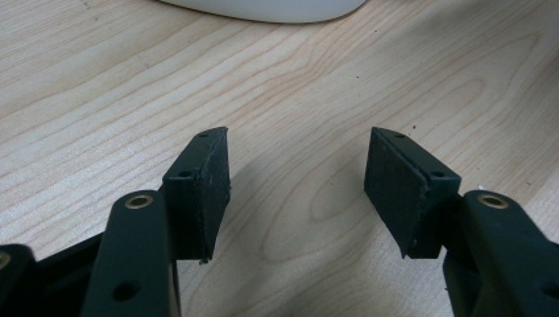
In the real scene, the point at (x=468, y=46) and the point at (x=53, y=192) are separated by 7.6in, point to point.
Of the point at (x=305, y=172) and the point at (x=468, y=46), the camera is closer to the point at (x=305, y=172).
As the crow flies, the point at (x=70, y=27) to the point at (x=81, y=17) is 0.3in.
The estimated distance from the point at (x=373, y=57) to the point at (x=305, y=172) is 2.8in.
In camera coordinates, the point at (x=81, y=17) has a depth of 5.7in.
